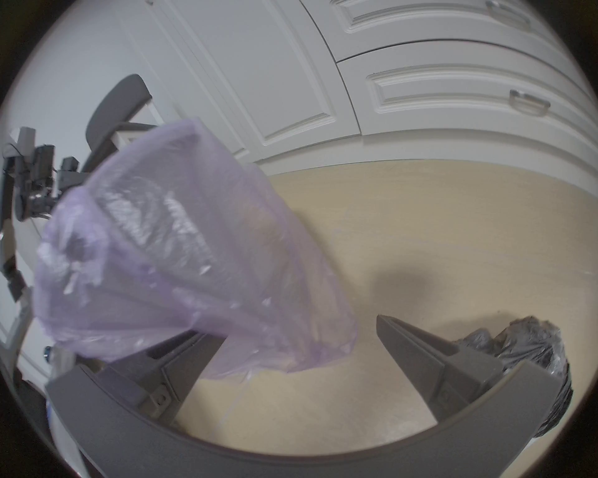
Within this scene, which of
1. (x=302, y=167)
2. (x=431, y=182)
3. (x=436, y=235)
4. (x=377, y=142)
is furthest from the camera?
(x=302, y=167)

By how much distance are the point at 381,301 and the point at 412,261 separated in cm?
7.1

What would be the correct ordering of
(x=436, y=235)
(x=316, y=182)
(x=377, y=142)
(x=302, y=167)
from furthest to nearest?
(x=302, y=167)
(x=316, y=182)
(x=377, y=142)
(x=436, y=235)

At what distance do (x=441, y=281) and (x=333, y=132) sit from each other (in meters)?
0.416

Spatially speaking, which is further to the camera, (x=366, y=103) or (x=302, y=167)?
(x=302, y=167)

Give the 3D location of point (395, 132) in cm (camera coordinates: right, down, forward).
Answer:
(22.3, -24.9, 29.8)

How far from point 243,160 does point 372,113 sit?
22.53 inches

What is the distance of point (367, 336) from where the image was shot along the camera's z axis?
0.162 meters

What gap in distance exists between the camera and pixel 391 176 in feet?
1.073

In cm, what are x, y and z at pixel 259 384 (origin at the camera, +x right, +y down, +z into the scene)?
(-5.4, 19.8, 17.1)

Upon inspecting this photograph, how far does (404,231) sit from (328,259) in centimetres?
13.2

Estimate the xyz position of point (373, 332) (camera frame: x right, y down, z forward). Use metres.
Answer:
(0.087, 0.108, 0.162)

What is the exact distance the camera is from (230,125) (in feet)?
1.721

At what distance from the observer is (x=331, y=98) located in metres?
0.306

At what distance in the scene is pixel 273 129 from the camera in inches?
18.24

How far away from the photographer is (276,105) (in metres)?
0.384

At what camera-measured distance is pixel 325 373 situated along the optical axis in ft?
0.503

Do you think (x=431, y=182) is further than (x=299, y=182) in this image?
No

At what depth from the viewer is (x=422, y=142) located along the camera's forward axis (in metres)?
0.279

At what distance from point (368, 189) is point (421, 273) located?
22.1 centimetres

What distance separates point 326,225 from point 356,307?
174 millimetres

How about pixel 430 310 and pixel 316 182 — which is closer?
pixel 430 310

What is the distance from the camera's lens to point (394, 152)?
0.345 metres
